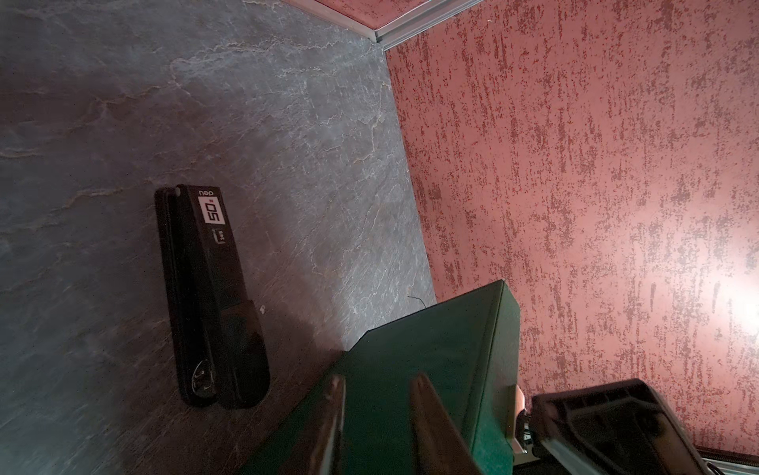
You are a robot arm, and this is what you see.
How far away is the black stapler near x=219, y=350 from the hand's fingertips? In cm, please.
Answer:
Approx. 12.8 cm.
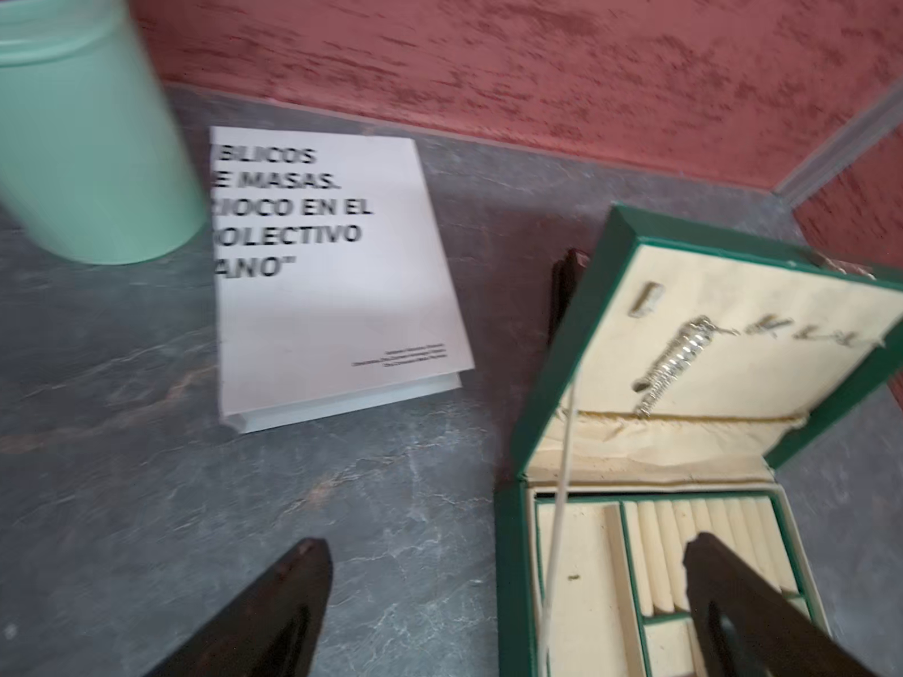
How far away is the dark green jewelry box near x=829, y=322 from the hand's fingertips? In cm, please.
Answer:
Approx. 23.7 cm.
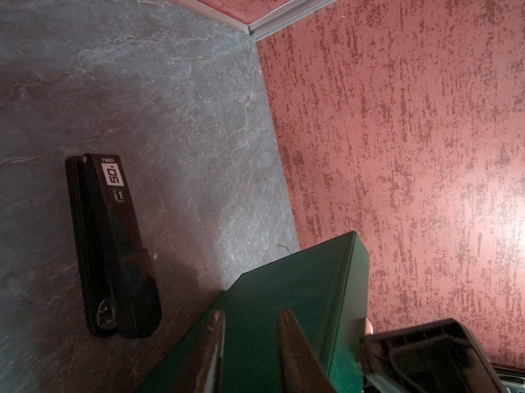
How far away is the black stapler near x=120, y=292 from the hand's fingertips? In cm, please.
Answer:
Approx. 12.8 cm.
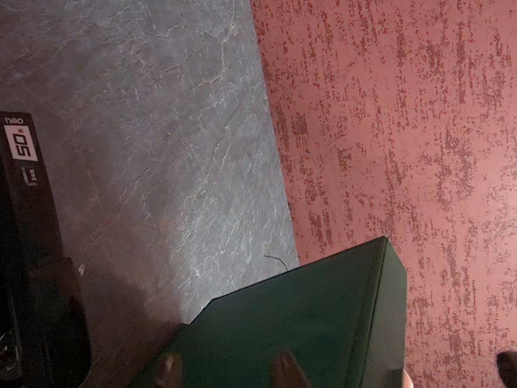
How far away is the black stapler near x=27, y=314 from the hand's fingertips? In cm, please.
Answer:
Approx. 12.6 cm.
